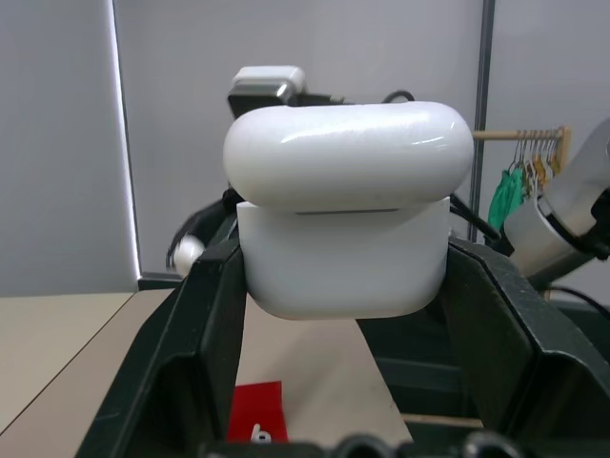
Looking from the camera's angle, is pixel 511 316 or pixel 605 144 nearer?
pixel 511 316

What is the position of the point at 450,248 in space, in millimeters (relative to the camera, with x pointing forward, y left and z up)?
(92, -35, -4)

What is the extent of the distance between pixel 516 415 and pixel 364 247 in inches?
1.66

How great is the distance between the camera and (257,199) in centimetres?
7.8

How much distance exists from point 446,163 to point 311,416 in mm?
330

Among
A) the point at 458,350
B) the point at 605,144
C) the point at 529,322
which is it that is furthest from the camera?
the point at 605,144

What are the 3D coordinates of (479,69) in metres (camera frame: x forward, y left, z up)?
(1.049, -0.493, 0.455)

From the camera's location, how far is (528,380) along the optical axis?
6.0 centimetres

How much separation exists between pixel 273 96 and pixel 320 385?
0.997ft

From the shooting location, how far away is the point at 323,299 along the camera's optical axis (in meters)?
0.090

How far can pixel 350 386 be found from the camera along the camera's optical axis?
0.383m

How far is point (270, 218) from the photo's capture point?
0.086 meters

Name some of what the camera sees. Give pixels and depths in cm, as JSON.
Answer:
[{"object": "white case", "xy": [348, 211], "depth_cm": 8.1}]

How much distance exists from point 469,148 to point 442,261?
2.8 centimetres

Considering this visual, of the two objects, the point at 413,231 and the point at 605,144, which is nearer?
the point at 413,231

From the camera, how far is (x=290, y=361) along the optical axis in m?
0.434

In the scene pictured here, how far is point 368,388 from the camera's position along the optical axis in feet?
1.241

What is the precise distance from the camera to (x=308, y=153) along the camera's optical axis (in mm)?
71
